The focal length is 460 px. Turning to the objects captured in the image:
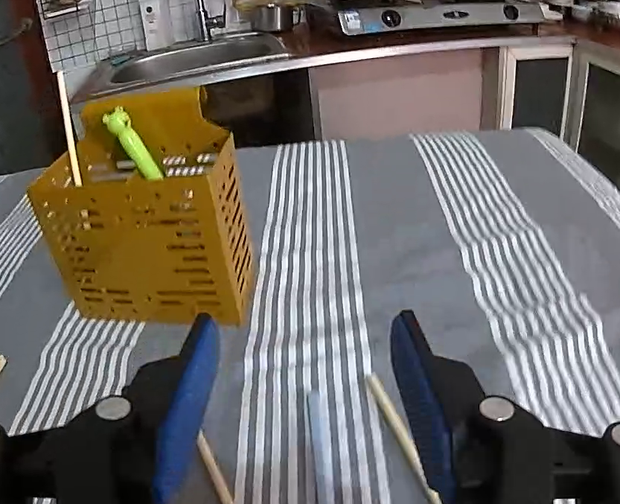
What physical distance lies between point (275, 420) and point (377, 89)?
42.24 inches

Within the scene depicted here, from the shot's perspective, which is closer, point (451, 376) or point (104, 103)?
point (451, 376)

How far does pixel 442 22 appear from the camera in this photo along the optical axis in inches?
44.34

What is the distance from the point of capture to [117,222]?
30.2 cm

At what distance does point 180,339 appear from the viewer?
0.342 metres

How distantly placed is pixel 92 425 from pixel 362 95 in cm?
120.4

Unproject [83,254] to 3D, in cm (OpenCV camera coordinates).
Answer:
(-17.3, 0.5, 32.2)

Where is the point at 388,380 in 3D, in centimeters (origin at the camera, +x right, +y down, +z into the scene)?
(5.2, 8.6, 29.5)

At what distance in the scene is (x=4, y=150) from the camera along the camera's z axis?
148.9cm

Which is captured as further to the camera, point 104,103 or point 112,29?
point 112,29

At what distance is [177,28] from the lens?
54.00 inches

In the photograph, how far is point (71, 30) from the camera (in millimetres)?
1306

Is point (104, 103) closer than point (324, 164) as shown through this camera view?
Yes

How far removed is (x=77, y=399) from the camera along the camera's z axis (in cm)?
29.4

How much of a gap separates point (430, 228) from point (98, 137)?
309mm

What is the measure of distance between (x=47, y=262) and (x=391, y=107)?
1.035 meters

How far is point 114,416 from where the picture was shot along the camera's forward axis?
0.075 meters

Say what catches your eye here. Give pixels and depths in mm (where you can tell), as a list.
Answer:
- sink counter [197, 59]
- green frog-handled fork [132, 147]: 322 mm
- pale blue spoon [325, 465]: 251 mm
- yellow perforated utensil basket [152, 246]: 313 mm
- grey-and-white striped table [525, 249]: 380 mm
